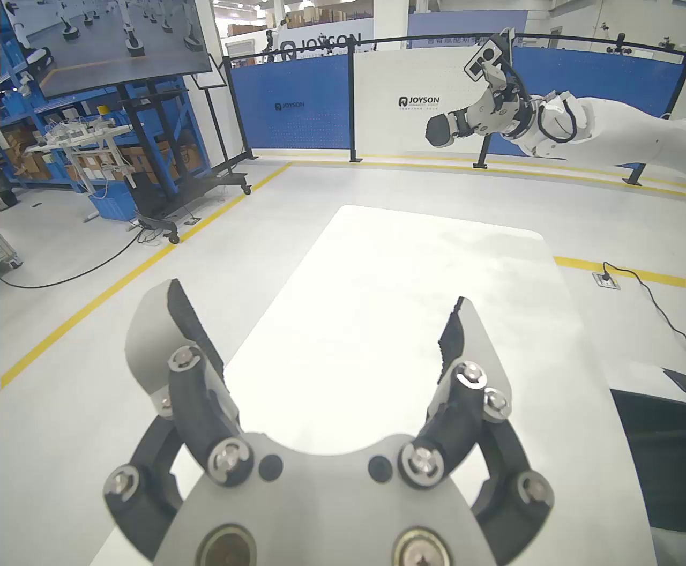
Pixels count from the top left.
Question: 3ft: is point <260, 309> farther than that from the camera? Answer yes or no.
Answer: yes

Question: What's the range from the camera to point <263, 171>?
Answer: about 10.2ft

Question: If you measured straight from point <120, 371> to point <263, 171> with a ruler, what would you get?
Answer: about 8.8ft

Question: What's the camera's distance to point <389, 205>?
Answer: about 7.2ft

Question: Tell which is farther away: point <143, 287> or point <118, 241>.
Answer: point <118, 241>

Question: Is point <569, 235> at less than 8ft from the camera? Answer yes or no.
Answer: yes

Question: How far from the camera would you say point <120, 371> is?
Answer: about 3.8ft

